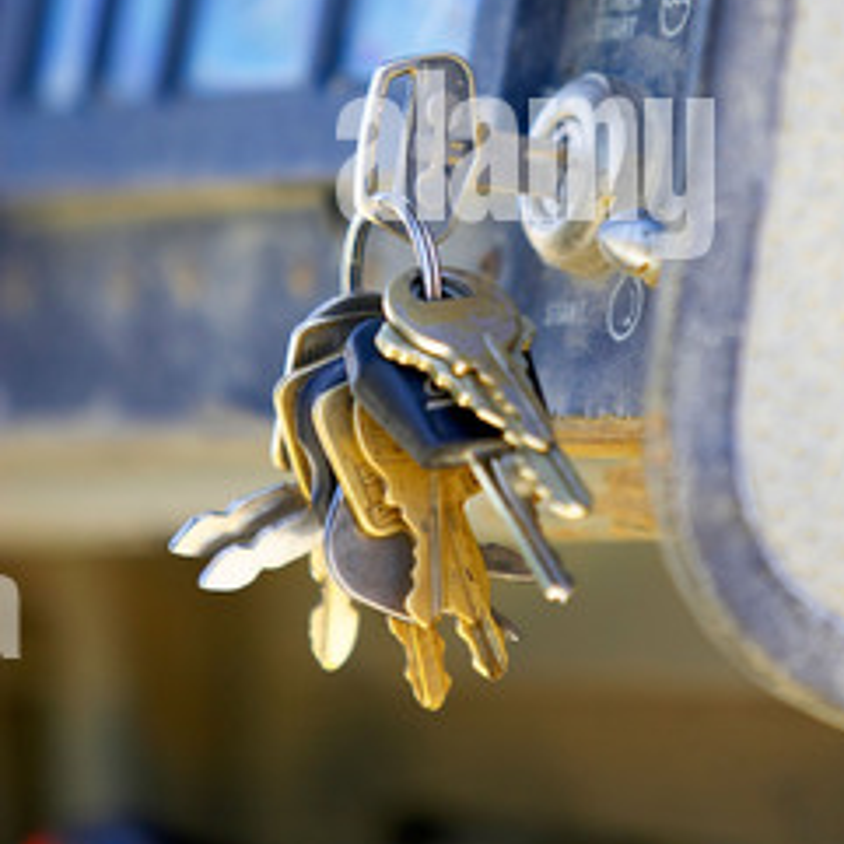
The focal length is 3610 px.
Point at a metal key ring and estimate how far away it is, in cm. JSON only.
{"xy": [411, 236], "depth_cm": 67.0}
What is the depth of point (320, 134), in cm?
88.7
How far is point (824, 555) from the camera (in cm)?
63.0
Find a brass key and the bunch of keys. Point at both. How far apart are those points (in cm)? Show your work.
Brass key: at (439, 544), depth ≈ 66.9 cm
Bunch of keys: at (404, 464), depth ≈ 67.1 cm
Offset in the image plane ≈ 1.6 cm
Depth offset = 67.1 - 66.9 = 0.2 cm
Total distance = sqrt(offset in the image plane^2 + depth offset^2) = sqrt(1.6^2 + 0.2^2) = 1.6 cm
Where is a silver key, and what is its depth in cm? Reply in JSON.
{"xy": [481, 372], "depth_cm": 65.2}
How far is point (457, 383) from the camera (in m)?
0.650
